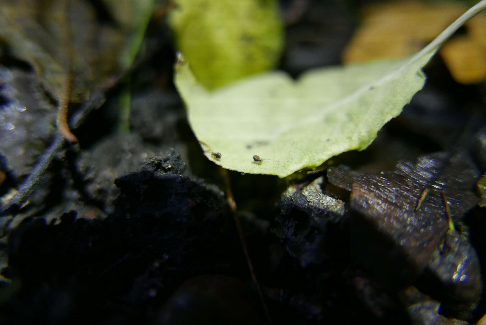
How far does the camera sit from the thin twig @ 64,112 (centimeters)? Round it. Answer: 4
